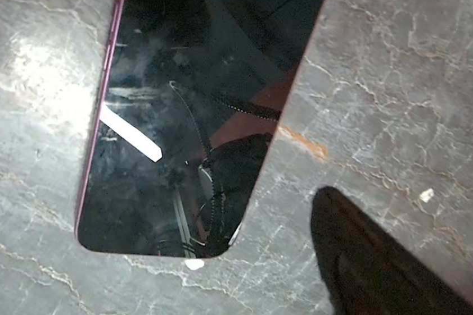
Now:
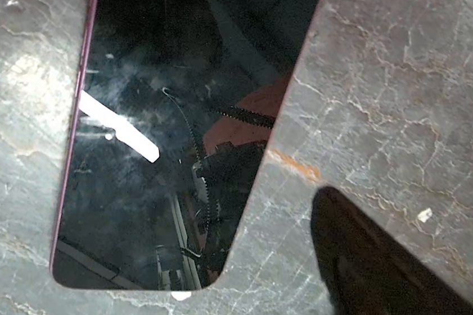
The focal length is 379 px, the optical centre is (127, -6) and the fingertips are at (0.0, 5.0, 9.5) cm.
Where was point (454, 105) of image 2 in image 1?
[456, 89]
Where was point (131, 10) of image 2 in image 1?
out of view
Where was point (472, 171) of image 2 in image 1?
[472, 154]
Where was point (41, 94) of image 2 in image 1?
[72, 66]
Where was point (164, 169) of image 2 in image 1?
[183, 139]
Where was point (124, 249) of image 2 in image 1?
[143, 215]
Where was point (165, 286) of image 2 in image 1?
[181, 253]
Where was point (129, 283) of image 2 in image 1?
[147, 248]
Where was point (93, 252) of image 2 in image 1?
[116, 217]
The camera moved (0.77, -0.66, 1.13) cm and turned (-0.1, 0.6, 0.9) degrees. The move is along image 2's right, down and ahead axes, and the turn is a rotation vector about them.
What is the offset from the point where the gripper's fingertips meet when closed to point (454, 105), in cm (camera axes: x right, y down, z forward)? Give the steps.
Same point in image 1: (456, 89)
Lens distortion: small
Corrected for the turn = (456, 89) rotated by (0.1, -0.6, -0.9) degrees = (450, 82)
Parallax in y = 82 - 105 = -23 px
Pixels from centre = 82 - (-6) = 88 px
Depth = (focal length * move down - pixels from centre * move ahead) / parallax = (379 * (-0.66) - 88 * 1.13) / (-23) = (-250.14 - 99.44) / (-23) = -349.58 / (-23) = 15.2 cm
Right of the camera: about 13.2 cm
Down from the camera: about 4.2 cm
Offset = (right, down, depth) - fingertips = (13.2, 4.2, 15.2) - (0.0, 5.0, 9.5) = (13.2, -0.8, 5.7) cm
Would closing now pinch that exact spot? no
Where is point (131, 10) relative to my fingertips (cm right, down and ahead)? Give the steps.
Same point in image 1: out of view, so can't triangulate
Depth: about 11.5 cm
Right of the camera = (x - centre x) * depth / focal length = (131 - 127) * 11.5 / 379 = 0.1 cm
Down from the camera = (y - centre y) * depth / focal length = (10 - (-6)) * 11.5 / 379 = 0.5 cm
Offset = (right, down, depth) - fingertips = (0.1, 0.5, 11.5) - (0.0, 5.0, 9.5) = (0.1, -4.5, 2.0) cm
Would closing now pinch that exact spot? no
